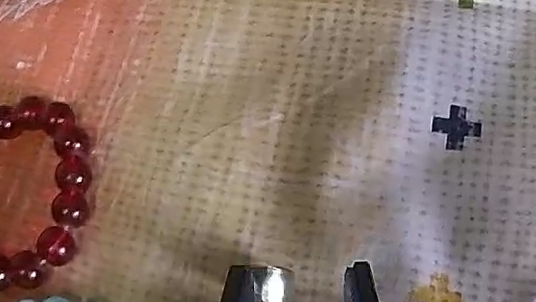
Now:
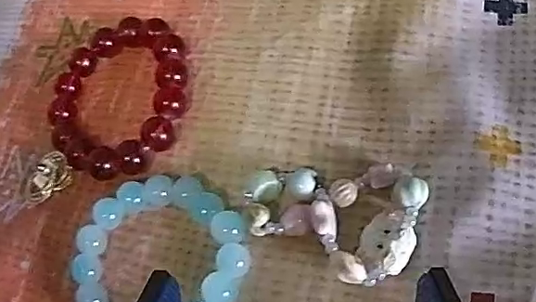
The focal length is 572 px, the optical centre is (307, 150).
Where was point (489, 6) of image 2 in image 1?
[438, 126]
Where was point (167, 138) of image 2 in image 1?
[66, 253]
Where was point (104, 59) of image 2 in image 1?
[2, 140]
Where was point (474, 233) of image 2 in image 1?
out of view
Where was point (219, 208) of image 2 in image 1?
out of view
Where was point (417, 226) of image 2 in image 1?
out of view
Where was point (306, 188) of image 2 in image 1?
out of view
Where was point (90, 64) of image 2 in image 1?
out of view
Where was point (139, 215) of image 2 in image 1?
out of view
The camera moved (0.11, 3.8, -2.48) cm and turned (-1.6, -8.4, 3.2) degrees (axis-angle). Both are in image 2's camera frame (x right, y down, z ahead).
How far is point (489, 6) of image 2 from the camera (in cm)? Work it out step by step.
Match in image 1: (438, 126)
Lens distortion: too large to triangulate
Depth ≈ 20.5 cm
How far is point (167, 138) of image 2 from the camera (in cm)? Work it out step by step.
Match in image 1: (66, 253)
Lens distortion: too large to triangulate
Depth ≈ 21.4 cm
